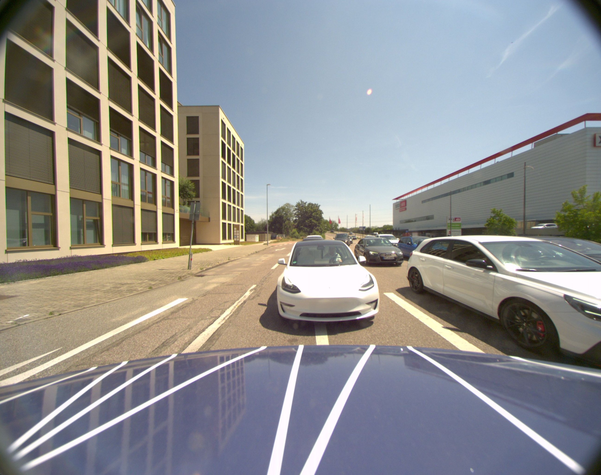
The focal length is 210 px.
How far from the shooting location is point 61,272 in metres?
8.56

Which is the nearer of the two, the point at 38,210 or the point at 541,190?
the point at 38,210

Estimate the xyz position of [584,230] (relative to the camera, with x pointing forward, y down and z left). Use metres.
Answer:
(25.65, -1.16, -34.36)

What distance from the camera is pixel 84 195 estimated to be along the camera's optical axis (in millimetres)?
13498

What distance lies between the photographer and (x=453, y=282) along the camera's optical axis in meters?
3.89

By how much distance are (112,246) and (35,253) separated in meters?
4.32

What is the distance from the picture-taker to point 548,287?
106 inches

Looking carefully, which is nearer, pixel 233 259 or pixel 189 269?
pixel 189 269

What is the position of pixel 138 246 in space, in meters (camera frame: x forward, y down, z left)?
(17.64, 0.57, 13.67)

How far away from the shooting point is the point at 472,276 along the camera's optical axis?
3522mm

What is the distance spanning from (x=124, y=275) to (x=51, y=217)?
6.83m

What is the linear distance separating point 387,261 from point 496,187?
93.8 metres

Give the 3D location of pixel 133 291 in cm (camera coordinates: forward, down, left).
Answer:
(723, 178, 576)

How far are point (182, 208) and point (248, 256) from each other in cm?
1643

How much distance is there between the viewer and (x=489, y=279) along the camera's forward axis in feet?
10.5

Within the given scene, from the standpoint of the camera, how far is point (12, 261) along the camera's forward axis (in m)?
10.1

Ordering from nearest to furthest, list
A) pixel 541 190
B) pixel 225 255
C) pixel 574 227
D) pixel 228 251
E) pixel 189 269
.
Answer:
pixel 189 269 → pixel 225 255 → pixel 228 251 → pixel 574 227 → pixel 541 190

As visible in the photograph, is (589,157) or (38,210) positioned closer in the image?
(38,210)

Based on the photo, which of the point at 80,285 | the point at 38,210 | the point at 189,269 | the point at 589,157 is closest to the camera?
the point at 80,285

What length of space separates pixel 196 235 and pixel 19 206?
24761 millimetres

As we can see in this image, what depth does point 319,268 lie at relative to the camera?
492 cm

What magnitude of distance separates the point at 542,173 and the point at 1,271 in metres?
97.5

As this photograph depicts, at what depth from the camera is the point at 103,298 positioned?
6389 millimetres
